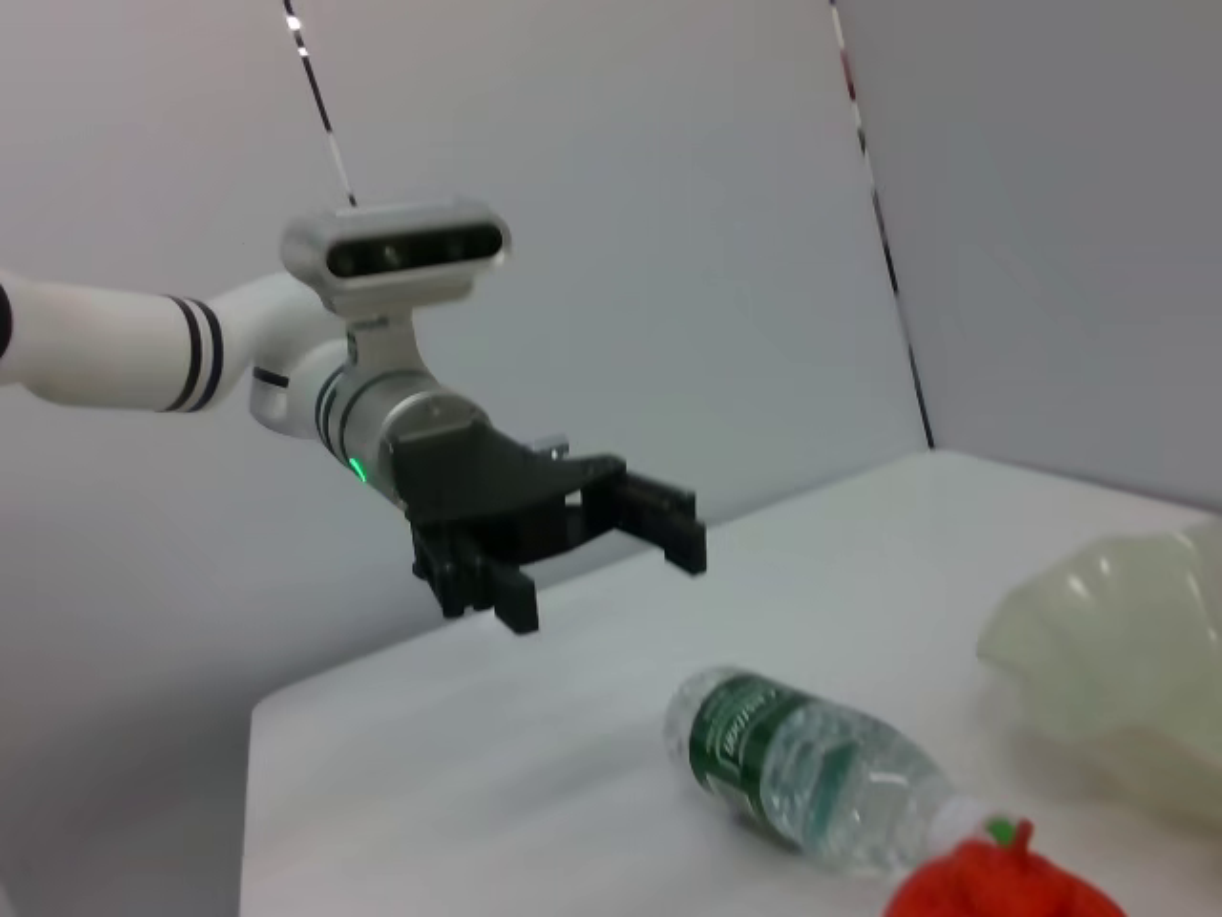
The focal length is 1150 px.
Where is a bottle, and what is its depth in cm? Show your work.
Pixel: (812, 768)
Endpoints: (786, 841), (868, 717)
Apparent size = √((868 - 786)² + (841 - 717)²) = 149 px
True size ≈ 6.2 cm
Depth = focal length · true size / apparent size = 1150 · 6.2 / 149 = 47.9 cm
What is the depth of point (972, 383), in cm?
92.0
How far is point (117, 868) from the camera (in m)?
0.89
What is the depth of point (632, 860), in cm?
52.5
